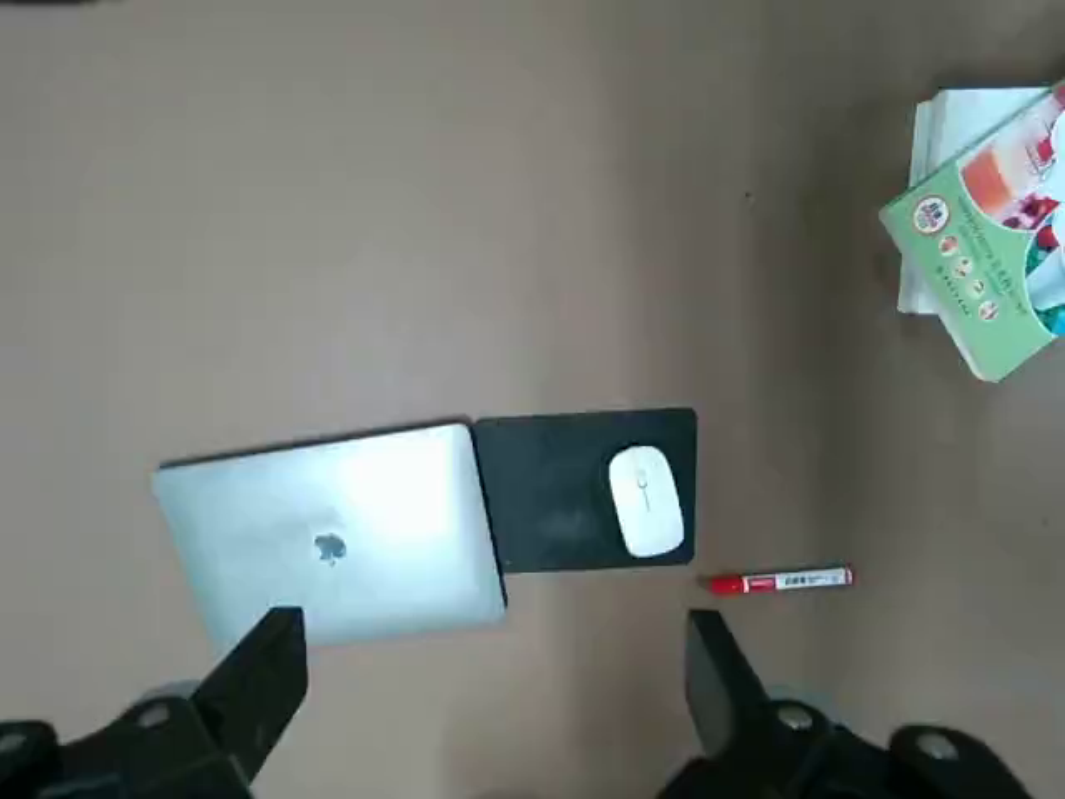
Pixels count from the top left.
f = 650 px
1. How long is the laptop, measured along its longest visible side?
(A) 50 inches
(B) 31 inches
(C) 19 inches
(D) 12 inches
D
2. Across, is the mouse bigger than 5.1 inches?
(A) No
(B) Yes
A
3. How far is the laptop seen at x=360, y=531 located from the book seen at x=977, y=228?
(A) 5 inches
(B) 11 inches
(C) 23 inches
C
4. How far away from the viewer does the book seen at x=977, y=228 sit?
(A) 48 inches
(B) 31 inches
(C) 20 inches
C
